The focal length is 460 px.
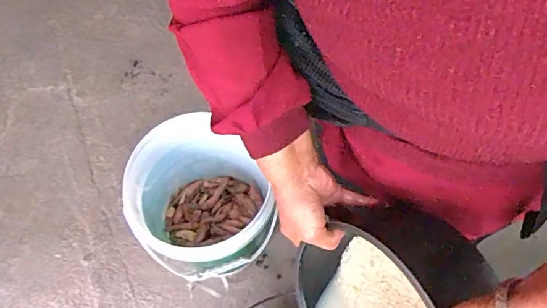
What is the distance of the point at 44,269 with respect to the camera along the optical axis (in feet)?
3.831

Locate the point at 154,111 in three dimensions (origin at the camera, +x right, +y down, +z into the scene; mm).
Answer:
(-354, -126, 1366)

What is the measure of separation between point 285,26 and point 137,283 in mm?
926

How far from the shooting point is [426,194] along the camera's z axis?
49.2 cm

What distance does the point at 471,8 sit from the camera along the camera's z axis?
20.2cm

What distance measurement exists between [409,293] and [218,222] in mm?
681

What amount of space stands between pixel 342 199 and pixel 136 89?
1049 millimetres

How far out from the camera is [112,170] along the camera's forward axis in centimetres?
129.1

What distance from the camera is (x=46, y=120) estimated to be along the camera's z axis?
135.7 cm

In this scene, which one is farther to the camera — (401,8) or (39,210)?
(39,210)

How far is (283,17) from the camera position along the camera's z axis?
1.380 feet

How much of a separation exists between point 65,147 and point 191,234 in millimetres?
492

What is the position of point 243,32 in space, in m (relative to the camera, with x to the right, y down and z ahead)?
(-0.026, -0.106, 0.399)

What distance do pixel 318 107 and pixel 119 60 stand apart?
1.155 metres

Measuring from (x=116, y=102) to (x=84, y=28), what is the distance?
325 millimetres

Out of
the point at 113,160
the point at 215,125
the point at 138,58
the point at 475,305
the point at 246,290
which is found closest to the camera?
the point at 475,305

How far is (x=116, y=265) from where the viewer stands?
3.841 ft

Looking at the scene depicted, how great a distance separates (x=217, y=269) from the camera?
1.013 metres

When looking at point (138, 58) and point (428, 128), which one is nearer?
point (428, 128)

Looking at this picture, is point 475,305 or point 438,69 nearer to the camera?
point 438,69

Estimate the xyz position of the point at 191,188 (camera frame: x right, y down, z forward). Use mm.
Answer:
(-214, 90, 1198)

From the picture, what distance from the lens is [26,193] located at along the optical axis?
126.1 cm

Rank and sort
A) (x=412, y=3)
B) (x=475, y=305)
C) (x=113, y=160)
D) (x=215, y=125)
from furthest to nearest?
(x=113, y=160), (x=215, y=125), (x=475, y=305), (x=412, y=3)
